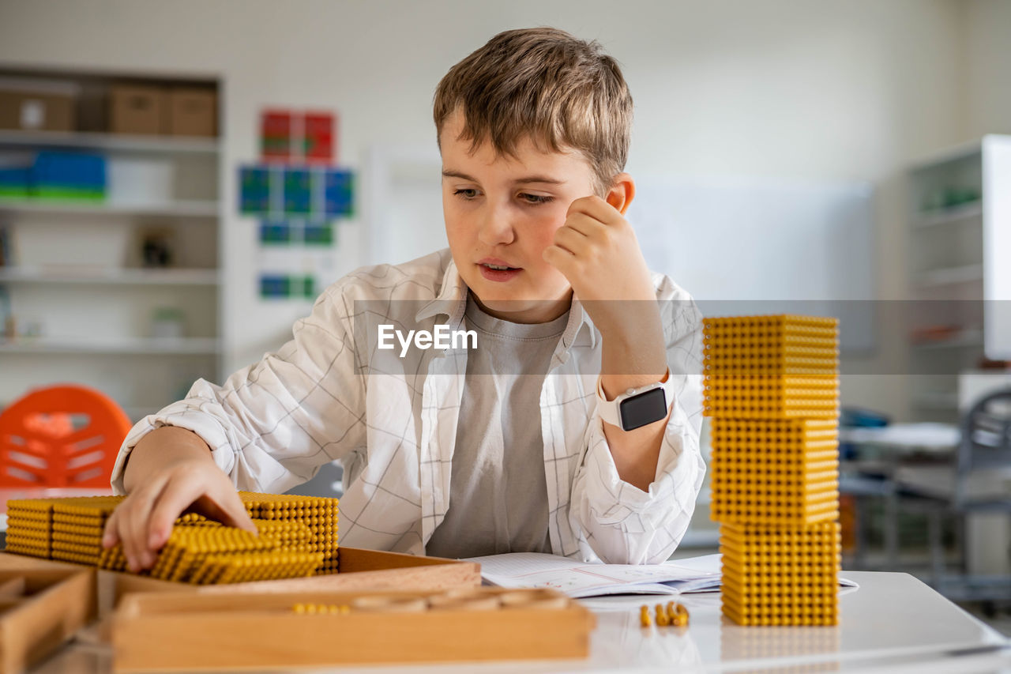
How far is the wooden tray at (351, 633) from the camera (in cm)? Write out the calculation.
Edges: (111, 633), (594, 624)
Actual size ~ 29.8 cm
Size in the image = sqrt((594 - 111)**2 + (633 - 624)**2) = 483 px
Focal length ~ 890 px
Distance from the camera = focal length * actual size / size in the image = 890 * 29.8 / 483 = 54.9 cm
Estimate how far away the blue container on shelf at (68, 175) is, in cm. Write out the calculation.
Edges: (29, 173), (107, 176)
Actual size ~ 39.1 cm
Size in the image = sqrt((107 - 29)**2 + (176 - 173)**2) = 78 px
Distance from the camera = focal length * actual size / size in the image = 890 * 39.1 / 78 = 446.1 cm
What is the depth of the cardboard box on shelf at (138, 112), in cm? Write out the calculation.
Edges: (108, 109), (167, 109)
Actual size ~ 30.0 cm
Size in the image = 167 - 108 = 59 px
Distance from the camera = focal length * actual size / size in the image = 890 * 30.0 / 59 = 452.5 cm
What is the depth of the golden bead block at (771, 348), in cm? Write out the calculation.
Edges: (703, 345), (839, 342)
Actual size ~ 10.5 cm
Size in the image = sqrt((839 - 703)**2 + (345 - 342)**2) = 136 px
Distance from the camera = focal length * actual size / size in the image = 890 * 10.5 / 136 = 68.7 cm
